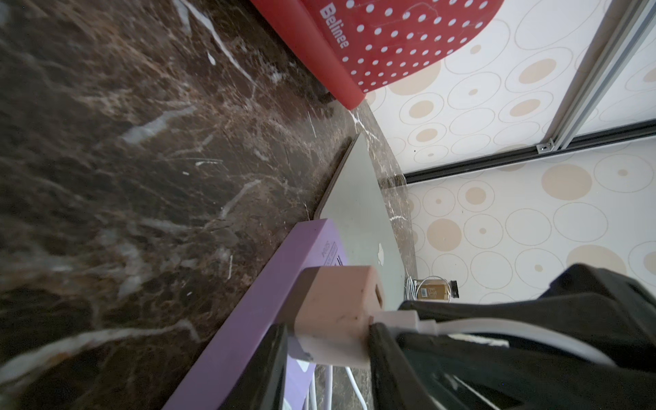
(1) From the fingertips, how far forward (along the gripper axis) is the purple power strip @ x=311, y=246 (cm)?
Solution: 6.2 centimetres.
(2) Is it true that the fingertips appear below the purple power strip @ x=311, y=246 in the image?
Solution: Yes.
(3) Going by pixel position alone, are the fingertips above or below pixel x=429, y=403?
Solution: Above.
